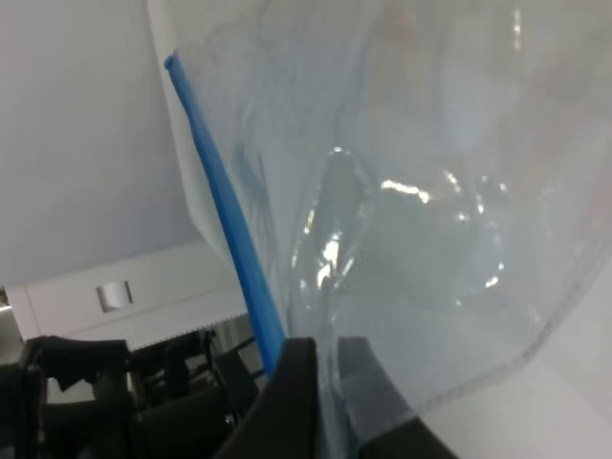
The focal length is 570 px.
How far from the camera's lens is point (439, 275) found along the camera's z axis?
27.1 centimetres

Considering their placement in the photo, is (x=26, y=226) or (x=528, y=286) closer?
(x=528, y=286)

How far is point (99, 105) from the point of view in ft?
2.678

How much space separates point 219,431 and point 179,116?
0.407m

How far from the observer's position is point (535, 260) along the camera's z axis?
22.9 cm

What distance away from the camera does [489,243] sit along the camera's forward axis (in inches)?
9.79

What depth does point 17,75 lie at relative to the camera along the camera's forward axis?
75.9 centimetres

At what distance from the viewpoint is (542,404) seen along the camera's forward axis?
232 millimetres

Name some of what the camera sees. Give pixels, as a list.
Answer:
- blue strip (224, 224)

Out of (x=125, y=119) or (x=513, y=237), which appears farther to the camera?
(x=125, y=119)

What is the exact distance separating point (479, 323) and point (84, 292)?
1432 millimetres

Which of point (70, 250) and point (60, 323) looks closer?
point (70, 250)

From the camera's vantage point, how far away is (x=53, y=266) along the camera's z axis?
955 millimetres

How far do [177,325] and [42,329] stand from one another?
0.350 m

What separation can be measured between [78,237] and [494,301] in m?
0.821

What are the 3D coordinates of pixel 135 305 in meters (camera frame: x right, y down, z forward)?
(-0.463, 0.198, 1.589)

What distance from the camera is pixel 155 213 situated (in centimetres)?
95.3

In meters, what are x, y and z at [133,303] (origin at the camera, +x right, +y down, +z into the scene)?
(-0.467, 0.192, 1.583)
